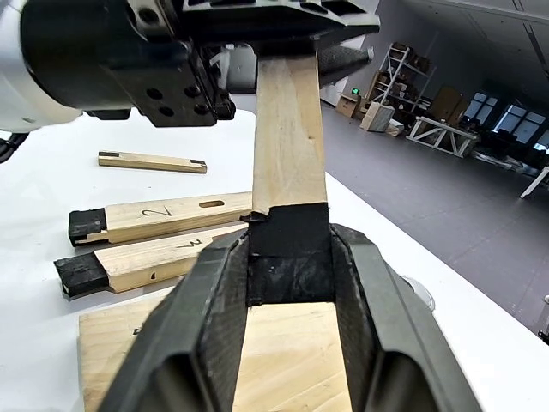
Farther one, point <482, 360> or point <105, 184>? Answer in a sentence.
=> Point <105, 184> is the more distant one.
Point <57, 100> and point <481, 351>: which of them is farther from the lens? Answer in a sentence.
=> Point <481, 351> is further.
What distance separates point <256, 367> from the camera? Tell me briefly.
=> Approximately 175 millimeters.
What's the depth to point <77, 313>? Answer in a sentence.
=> Point <77, 313> sits about 194 millimeters away.
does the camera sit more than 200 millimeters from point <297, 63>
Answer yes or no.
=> No.
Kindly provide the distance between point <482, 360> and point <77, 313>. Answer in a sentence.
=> That's roughly 382 millimeters.
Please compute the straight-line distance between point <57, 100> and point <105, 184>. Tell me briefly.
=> Approximately 231 millimeters.
